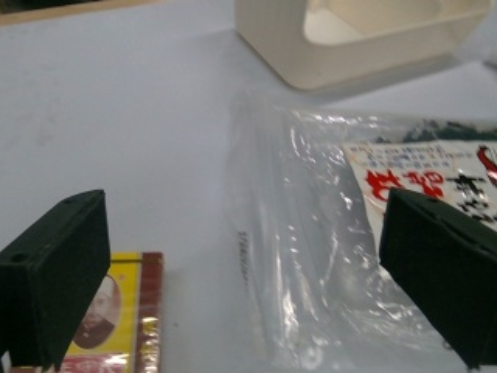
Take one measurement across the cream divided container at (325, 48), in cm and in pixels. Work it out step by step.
Actual span ≈ 20.4 cm
Opposite edges: (250, 44), (458, 44)
Span in the image = 458 - 250 = 208 px
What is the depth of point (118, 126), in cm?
25.3
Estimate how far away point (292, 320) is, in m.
0.170
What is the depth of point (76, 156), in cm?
23.2
